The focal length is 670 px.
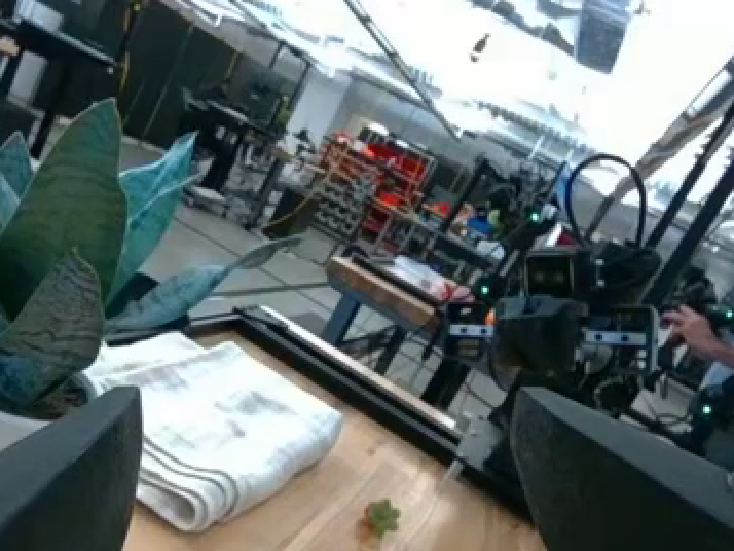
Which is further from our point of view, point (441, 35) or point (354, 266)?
point (441, 35)

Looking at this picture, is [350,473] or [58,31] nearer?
[350,473]

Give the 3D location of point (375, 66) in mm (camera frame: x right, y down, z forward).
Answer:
(45, -1557, 5100)

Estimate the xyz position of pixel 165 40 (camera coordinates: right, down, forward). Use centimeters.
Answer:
(-143.1, -166.8, 464.3)

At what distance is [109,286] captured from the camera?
29.2cm

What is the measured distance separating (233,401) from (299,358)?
0.828 feet

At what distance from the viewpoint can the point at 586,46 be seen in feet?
15.686

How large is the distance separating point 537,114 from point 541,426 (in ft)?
16.898

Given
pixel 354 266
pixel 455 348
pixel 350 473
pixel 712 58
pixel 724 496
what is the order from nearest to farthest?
pixel 724 496 < pixel 350 473 < pixel 455 348 < pixel 354 266 < pixel 712 58

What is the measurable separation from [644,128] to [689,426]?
11.580 ft

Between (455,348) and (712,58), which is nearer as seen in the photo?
(455,348)

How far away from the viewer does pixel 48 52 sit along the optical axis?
3.410m

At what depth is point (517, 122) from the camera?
16.503 ft

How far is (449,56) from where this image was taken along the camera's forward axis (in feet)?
16.444

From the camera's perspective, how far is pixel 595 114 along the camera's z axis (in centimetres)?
497.2

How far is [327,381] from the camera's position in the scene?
0.804m

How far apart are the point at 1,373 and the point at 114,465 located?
10.67 inches

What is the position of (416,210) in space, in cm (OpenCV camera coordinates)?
(32.6, -44.4, 472.5)

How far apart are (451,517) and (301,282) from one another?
15.744ft

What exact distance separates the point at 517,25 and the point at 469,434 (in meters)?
4.567

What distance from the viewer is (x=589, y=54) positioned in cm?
479.7

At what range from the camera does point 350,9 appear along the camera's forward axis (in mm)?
4984

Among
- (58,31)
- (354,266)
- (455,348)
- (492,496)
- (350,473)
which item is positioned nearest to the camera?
(350,473)
